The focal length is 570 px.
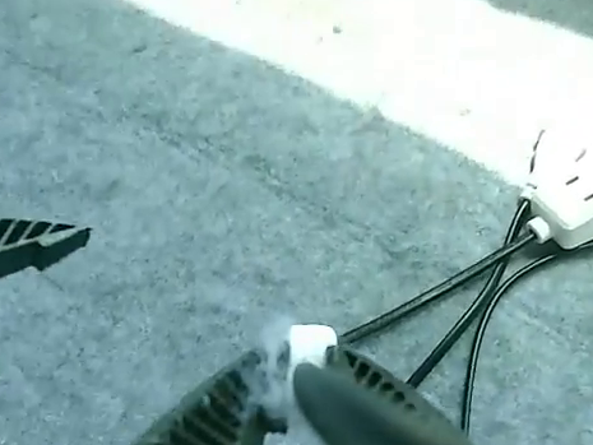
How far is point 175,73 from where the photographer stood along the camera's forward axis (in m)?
0.33

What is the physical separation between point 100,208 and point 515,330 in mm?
207

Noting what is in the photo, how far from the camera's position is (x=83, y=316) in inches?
10.77

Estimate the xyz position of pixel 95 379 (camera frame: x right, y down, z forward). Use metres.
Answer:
(-0.088, 0.069, 0.261)

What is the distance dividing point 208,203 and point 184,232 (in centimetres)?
1.9

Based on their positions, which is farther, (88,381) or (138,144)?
(138,144)

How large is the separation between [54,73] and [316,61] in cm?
14.6

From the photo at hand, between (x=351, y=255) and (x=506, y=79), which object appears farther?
(x=506, y=79)

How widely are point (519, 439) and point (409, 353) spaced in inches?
2.17

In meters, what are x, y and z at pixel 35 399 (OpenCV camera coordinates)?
(-0.114, 0.078, 0.261)

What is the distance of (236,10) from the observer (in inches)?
13.33

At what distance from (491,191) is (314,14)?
0.14 metres

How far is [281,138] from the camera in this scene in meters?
0.30

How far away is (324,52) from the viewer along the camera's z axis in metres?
0.32

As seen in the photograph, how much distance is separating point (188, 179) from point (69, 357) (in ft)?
0.33

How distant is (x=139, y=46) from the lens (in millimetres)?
337

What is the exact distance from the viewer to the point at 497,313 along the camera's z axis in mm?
246

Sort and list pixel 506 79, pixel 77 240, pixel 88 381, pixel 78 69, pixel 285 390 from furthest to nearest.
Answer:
pixel 78 69 > pixel 506 79 > pixel 88 381 > pixel 77 240 > pixel 285 390

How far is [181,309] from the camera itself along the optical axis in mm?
268

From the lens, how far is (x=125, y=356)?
0.26m

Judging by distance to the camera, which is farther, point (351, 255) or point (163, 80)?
point (163, 80)

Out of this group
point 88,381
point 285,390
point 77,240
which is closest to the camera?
point 285,390

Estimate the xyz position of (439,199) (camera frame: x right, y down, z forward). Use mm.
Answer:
(68, -11, 271)
